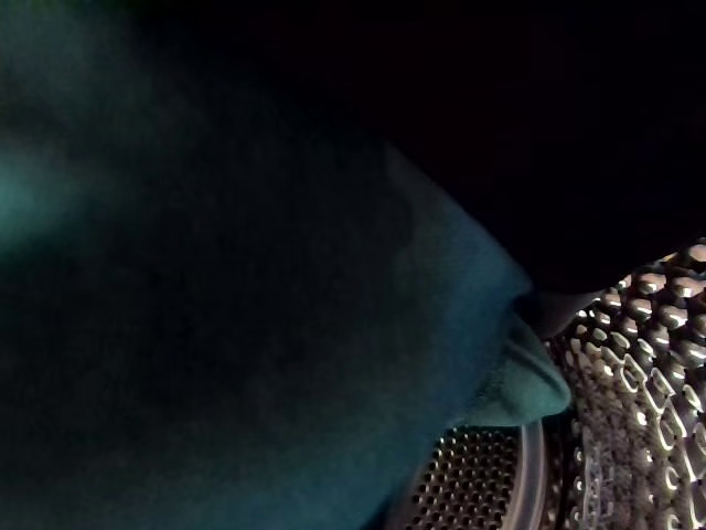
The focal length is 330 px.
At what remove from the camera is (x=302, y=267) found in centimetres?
6.3

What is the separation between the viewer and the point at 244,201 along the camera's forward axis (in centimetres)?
5.7

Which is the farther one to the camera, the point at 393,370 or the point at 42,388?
the point at 393,370

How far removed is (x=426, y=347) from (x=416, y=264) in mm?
21

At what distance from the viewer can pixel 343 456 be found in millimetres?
72

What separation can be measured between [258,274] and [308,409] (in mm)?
29

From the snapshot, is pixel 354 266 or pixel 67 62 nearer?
pixel 67 62

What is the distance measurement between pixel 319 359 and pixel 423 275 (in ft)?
0.09

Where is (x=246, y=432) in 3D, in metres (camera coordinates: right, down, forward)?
(-0.021, 0.029, 0.061)

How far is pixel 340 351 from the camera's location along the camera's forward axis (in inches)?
2.72

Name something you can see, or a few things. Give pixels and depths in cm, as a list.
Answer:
- dark teal cloth (277, 332): 6.3 cm

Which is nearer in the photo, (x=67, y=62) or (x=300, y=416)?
(x=67, y=62)

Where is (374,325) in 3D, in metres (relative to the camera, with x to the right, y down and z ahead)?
(0.003, 0.011, 0.072)

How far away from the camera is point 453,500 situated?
1.259 feet

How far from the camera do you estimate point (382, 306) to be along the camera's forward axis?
72 millimetres

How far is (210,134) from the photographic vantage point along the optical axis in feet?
0.17

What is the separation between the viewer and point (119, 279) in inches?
2.01

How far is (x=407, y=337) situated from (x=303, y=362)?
24 millimetres
